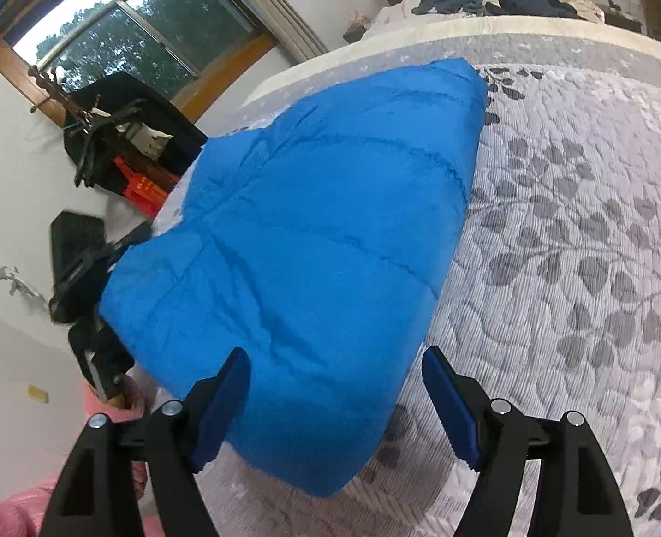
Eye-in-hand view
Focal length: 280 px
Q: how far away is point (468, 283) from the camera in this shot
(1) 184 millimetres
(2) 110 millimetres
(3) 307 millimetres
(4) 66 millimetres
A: (1)
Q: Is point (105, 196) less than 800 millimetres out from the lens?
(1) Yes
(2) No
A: (2)
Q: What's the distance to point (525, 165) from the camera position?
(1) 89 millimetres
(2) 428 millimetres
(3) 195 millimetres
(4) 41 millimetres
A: (3)
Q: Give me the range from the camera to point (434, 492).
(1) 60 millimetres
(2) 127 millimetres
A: (2)
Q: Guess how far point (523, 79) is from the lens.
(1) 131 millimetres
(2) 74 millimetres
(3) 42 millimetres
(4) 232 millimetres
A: (4)
